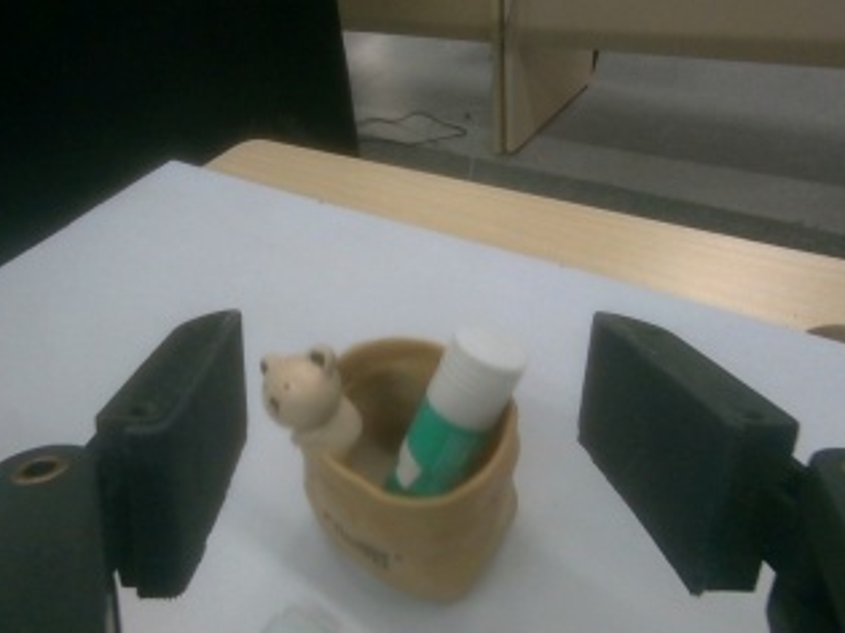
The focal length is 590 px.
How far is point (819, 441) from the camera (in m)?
0.250
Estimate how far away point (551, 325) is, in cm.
32.6
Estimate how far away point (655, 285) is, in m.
0.363
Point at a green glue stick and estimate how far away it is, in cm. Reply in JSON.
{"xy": [481, 366], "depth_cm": 18.1}
